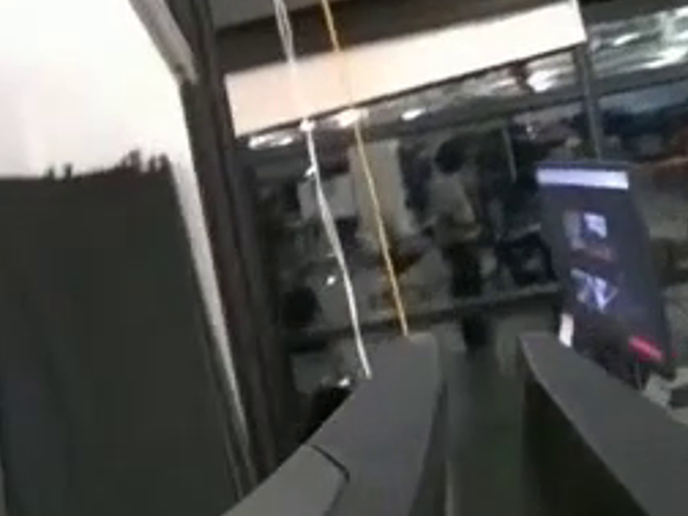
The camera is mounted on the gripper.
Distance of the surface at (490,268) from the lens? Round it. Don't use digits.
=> four hundred eleven centimetres
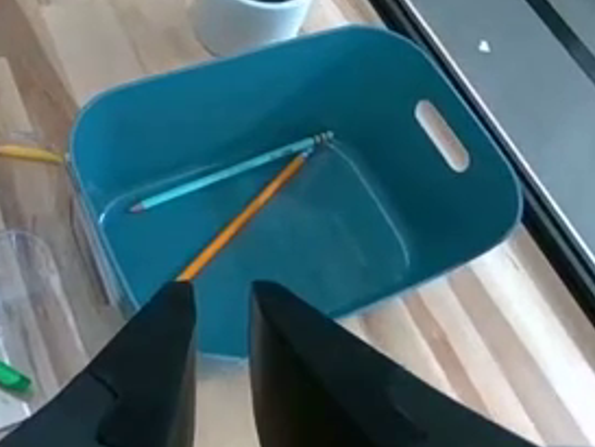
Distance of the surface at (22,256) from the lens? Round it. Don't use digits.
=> forty-nine centimetres
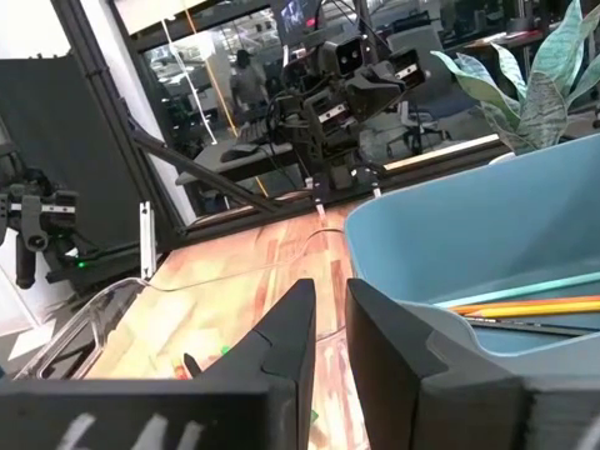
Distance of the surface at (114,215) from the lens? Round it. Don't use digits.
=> three hundred twenty centimetres
